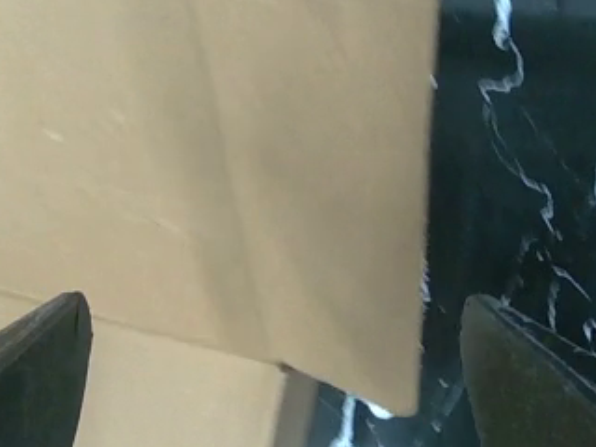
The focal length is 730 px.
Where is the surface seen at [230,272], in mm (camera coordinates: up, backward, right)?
(-15, -230, -21)

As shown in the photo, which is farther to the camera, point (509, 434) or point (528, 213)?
point (528, 213)

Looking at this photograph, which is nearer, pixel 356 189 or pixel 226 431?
pixel 356 189

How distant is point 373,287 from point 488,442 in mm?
72

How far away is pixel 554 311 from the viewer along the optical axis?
29.6 centimetres

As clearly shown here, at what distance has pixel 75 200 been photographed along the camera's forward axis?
0.230 meters

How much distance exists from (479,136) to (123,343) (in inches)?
7.36

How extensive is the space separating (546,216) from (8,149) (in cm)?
20.9

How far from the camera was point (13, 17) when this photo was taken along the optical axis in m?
0.174

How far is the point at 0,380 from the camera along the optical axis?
0.100 metres

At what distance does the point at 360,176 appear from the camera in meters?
0.168

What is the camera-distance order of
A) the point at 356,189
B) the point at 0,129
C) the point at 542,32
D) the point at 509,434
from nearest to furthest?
1. the point at 509,434
2. the point at 356,189
3. the point at 0,129
4. the point at 542,32

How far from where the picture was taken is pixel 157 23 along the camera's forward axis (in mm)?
159

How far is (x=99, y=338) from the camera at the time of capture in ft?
1.130

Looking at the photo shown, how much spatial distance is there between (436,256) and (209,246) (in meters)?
0.125

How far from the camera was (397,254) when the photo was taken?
0.599 ft

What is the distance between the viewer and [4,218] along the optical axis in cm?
25.9

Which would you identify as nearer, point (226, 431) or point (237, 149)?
point (237, 149)

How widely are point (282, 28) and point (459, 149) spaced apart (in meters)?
0.187

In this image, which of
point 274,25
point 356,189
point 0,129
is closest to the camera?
point 274,25

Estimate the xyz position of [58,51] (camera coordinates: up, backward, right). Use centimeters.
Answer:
(4.2, -17.8, -5.9)

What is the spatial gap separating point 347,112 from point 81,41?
68 mm

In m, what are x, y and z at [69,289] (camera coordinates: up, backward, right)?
(-0.026, -0.287, -0.090)
